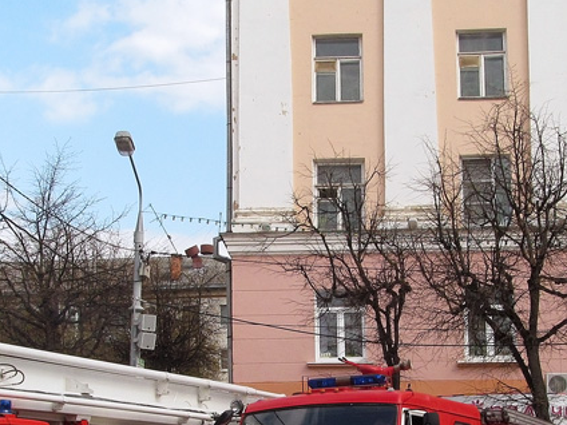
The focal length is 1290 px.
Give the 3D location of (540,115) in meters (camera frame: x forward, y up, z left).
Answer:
(28.53, 2.13, -5.68)

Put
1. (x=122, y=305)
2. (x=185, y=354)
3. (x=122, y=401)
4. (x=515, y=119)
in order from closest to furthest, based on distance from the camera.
1. (x=122, y=401)
2. (x=515, y=119)
3. (x=122, y=305)
4. (x=185, y=354)

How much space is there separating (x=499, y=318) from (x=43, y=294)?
12712mm

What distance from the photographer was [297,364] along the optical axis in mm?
28389

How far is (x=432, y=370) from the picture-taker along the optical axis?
28330 millimetres

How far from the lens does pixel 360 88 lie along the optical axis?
29.6 meters

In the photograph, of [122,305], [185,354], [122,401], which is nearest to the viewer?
[122,401]

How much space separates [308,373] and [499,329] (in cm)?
681

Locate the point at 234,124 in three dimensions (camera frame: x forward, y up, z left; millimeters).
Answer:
(29564, 1990, 1114)

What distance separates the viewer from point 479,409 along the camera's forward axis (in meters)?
16.4

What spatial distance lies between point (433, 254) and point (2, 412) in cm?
1318

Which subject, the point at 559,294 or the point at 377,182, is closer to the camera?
the point at 559,294

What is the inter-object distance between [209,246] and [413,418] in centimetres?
2868

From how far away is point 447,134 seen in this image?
29.1 m

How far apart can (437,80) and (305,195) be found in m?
4.09

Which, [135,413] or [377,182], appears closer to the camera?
[135,413]

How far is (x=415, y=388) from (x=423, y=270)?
6017mm

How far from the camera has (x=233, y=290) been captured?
28.6m

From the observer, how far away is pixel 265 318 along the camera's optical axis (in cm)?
2853

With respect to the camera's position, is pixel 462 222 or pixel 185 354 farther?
pixel 185 354

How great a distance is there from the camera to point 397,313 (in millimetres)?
23132

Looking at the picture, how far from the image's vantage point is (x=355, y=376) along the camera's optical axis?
1519 cm

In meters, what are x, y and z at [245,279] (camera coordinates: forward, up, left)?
(28.56, -1.51, 0.85)
